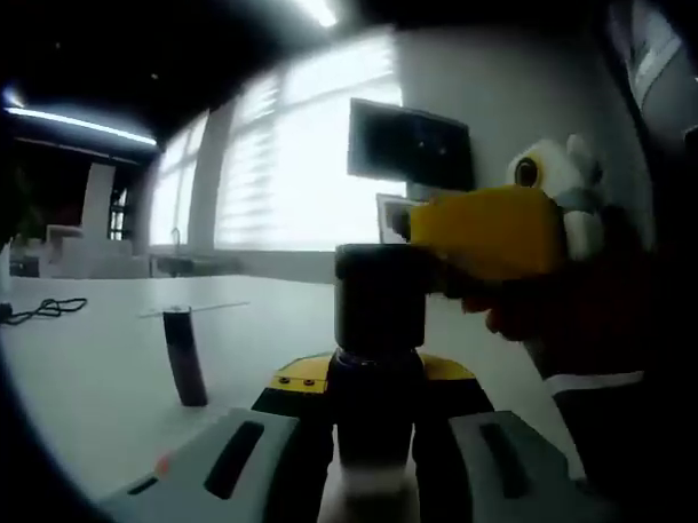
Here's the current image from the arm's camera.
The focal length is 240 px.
I'd like to know the distance between pixel (298, 78) and the small dark cylindrical cosmetic bottle at (377, 415). Measure in feet. Roughly is fine.
approx 8 feet

How do pixel (332, 176) and the small dark cylindrical cosmetic bottle at (377, 415) compare, which is closer to the camera?
The small dark cylindrical cosmetic bottle at (377, 415), by the look of it.

Is pixel (234, 227) more distant from the camera than 4 feet?
Yes.

Camera-to-pixel (164, 229) range? Measure in feet. Roughly is fine.
Estimated at 9 feet.

